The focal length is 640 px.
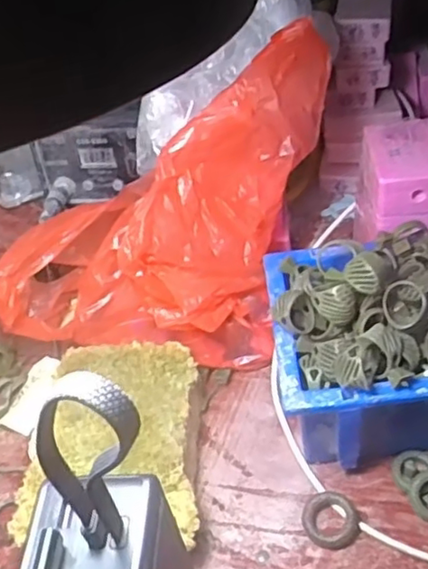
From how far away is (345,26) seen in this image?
51.7cm

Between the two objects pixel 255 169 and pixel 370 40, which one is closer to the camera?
pixel 255 169

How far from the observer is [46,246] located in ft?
1.366

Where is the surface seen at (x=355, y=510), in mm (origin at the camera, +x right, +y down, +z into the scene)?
(82, 131, 364)

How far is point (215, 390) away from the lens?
0.440 meters

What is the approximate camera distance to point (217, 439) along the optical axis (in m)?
0.415

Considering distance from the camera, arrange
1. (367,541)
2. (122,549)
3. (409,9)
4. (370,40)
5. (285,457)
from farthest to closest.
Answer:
1. (409,9)
2. (370,40)
3. (285,457)
4. (367,541)
5. (122,549)

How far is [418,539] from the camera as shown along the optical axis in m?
0.353

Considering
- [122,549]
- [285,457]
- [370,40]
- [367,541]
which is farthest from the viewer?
[370,40]

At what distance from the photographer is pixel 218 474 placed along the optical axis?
15.59 inches

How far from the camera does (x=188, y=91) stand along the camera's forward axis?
0.458 m

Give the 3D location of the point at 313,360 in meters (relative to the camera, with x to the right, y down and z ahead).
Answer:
(0.055, 0.042, 0.351)

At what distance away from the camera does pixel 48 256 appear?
0.421 m

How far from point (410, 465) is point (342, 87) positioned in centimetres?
32.9

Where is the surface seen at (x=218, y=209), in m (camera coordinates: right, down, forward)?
(0.003, -0.050, 0.423)

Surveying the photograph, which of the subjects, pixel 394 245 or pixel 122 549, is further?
pixel 394 245

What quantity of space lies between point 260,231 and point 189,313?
8.1 cm

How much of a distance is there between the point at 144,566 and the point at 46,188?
42.0cm

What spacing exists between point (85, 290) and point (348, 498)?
228 millimetres

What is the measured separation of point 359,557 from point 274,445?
0.086 metres

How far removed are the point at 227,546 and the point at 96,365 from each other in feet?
0.459

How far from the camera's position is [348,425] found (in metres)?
0.345

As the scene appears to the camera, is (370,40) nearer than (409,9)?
Yes
